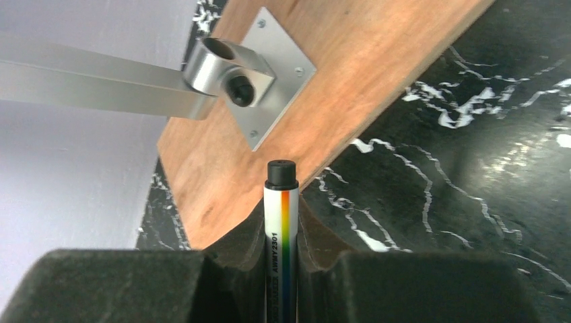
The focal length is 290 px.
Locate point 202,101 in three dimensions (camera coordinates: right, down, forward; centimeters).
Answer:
(-7.1, -5.3, 24.7)

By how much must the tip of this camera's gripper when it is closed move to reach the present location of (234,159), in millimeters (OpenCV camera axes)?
(-46, -23, 157)

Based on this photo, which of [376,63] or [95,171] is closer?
[376,63]

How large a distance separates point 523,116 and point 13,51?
0.920 ft

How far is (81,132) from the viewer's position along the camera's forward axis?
0.404m

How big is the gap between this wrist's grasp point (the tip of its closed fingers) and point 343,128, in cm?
9.5

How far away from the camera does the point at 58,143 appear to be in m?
0.394

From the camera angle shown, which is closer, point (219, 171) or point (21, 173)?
point (219, 171)

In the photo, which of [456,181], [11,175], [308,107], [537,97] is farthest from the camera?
[11,175]

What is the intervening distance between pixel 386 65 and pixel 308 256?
0.161 metres

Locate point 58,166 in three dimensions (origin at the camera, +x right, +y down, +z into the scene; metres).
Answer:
(-0.320, 0.003, 0.405)

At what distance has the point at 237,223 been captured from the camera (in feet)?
0.998

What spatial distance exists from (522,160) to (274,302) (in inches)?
5.85

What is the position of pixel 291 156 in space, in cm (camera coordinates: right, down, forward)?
(0.4, -0.7, 25.2)

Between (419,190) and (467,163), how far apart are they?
0.032 metres

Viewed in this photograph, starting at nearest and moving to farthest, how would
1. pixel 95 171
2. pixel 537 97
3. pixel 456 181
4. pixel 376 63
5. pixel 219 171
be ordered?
pixel 537 97
pixel 456 181
pixel 376 63
pixel 219 171
pixel 95 171

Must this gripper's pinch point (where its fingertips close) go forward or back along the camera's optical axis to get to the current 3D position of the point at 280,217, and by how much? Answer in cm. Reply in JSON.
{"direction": "back", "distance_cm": 5.1}

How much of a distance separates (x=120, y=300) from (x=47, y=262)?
0.011 m

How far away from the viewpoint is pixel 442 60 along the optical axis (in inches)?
7.15

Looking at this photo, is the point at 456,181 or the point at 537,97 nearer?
the point at 537,97

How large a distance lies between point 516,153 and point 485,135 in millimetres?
17

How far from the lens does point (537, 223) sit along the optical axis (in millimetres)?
149

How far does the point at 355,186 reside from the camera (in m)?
0.223

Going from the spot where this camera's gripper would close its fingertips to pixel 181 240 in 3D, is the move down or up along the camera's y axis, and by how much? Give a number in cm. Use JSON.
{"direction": "down", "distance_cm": 9.0}

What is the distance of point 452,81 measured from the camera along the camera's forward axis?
0.178m

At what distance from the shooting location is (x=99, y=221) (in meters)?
0.480

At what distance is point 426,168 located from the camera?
0.616 ft
